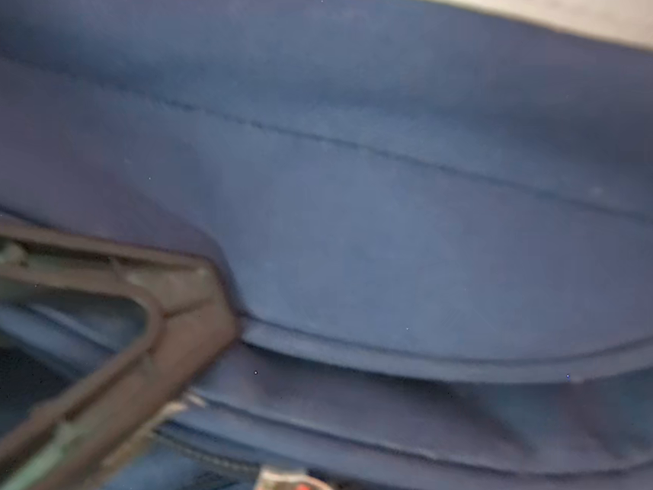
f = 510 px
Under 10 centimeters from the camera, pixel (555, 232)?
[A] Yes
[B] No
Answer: [A] Yes
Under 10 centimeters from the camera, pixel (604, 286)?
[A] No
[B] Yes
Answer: [B] Yes
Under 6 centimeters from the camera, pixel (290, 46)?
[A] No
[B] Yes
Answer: [A] No
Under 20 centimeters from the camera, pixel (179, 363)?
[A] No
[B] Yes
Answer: [B] Yes
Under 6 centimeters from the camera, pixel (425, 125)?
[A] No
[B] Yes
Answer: [A] No
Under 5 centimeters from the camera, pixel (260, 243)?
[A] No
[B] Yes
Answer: [A] No
